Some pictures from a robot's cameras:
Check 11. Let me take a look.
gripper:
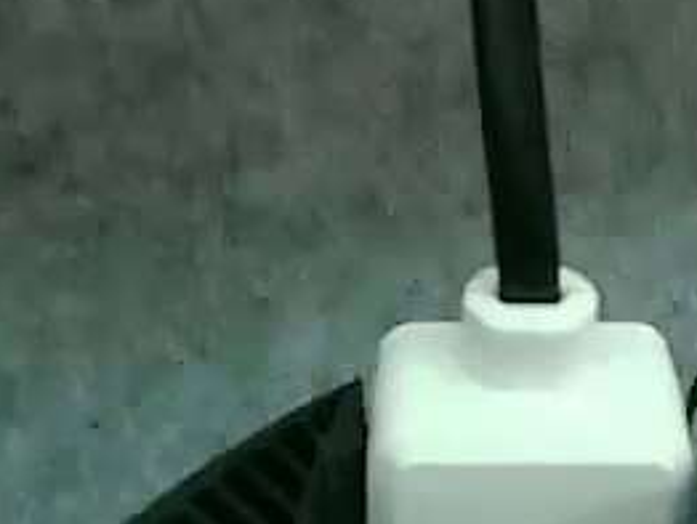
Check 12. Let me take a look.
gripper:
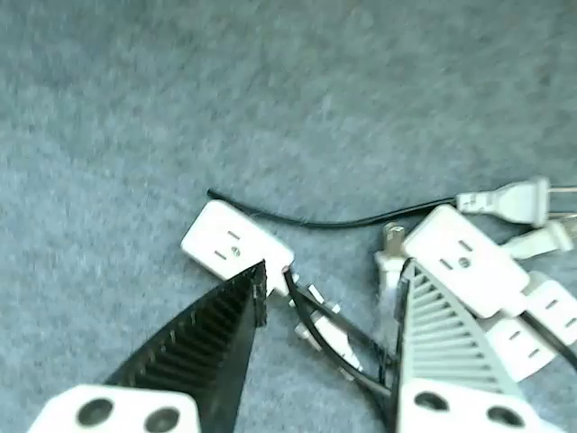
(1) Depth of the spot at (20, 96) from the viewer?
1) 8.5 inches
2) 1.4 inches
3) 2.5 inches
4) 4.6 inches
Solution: 1
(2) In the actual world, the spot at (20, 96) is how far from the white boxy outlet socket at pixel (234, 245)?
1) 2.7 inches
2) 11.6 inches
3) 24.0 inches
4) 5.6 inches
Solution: 4
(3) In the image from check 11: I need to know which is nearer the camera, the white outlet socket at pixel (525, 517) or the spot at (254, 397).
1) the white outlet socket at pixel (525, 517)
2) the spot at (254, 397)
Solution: 1
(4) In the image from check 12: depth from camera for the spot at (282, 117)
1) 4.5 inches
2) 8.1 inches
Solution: 2
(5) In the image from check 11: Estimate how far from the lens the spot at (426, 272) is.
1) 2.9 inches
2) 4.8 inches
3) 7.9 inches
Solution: 3
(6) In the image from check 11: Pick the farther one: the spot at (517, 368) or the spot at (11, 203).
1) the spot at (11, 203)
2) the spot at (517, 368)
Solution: 1
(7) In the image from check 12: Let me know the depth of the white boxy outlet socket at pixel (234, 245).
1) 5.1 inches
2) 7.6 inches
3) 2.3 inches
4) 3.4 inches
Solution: 2
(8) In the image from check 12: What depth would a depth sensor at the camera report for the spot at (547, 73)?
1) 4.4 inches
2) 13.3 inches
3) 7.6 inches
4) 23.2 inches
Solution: 3
